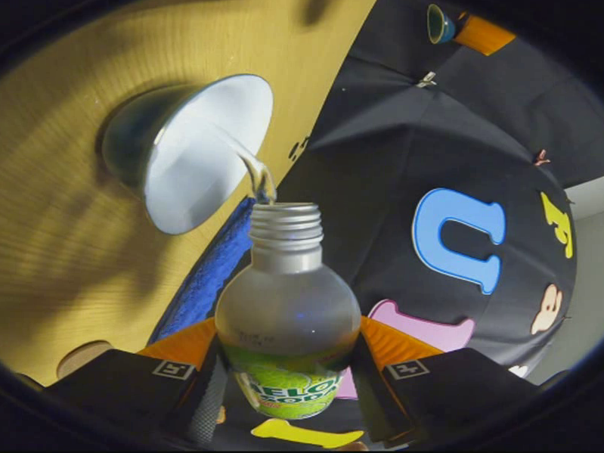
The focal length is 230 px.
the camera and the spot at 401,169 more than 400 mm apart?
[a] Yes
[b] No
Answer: a
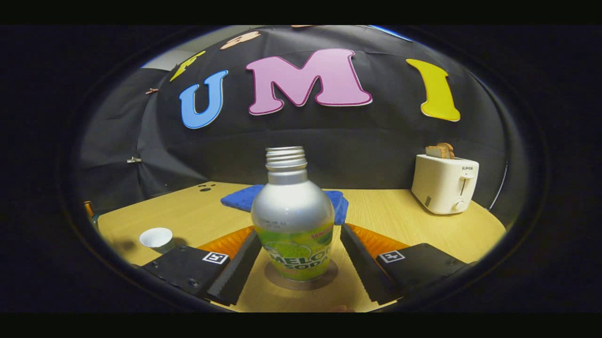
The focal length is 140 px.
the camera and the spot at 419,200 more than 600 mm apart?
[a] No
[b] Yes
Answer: a
